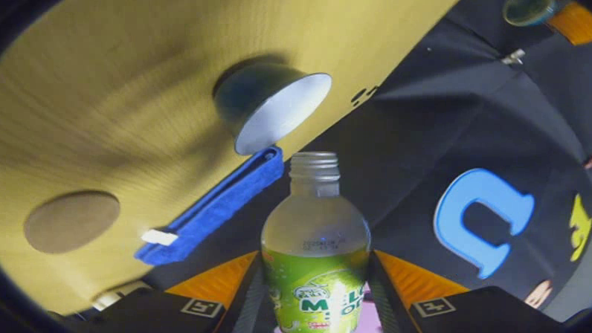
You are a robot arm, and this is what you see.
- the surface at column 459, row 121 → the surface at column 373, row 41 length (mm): 401
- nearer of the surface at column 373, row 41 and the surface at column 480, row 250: surface at column 373, row 41
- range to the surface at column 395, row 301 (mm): 79
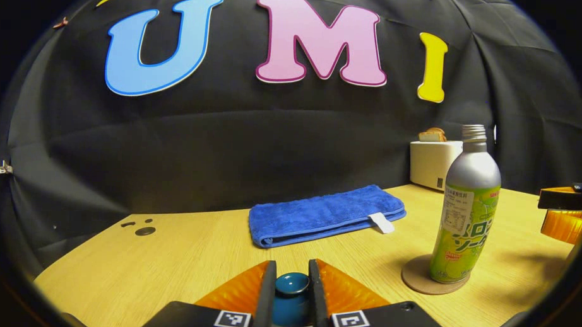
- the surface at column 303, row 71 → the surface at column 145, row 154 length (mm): 430
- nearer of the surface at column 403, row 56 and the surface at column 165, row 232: surface at column 165, row 232
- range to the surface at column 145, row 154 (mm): 387
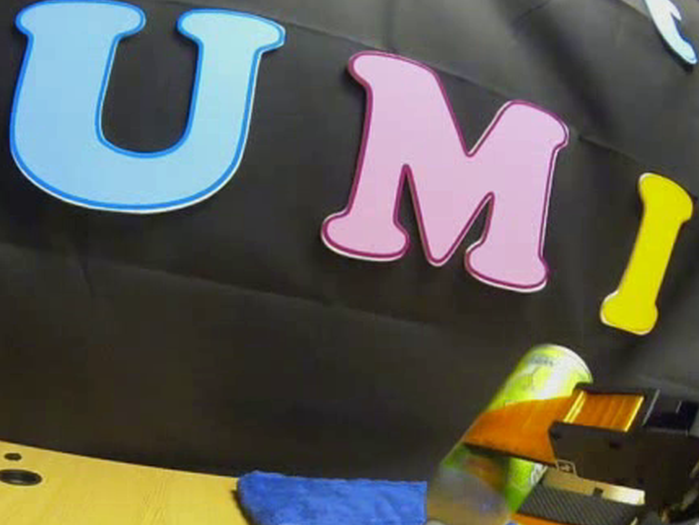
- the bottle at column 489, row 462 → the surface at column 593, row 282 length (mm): 611
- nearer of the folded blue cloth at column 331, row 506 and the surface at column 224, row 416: folded blue cloth at column 331, row 506
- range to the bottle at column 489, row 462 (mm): 279
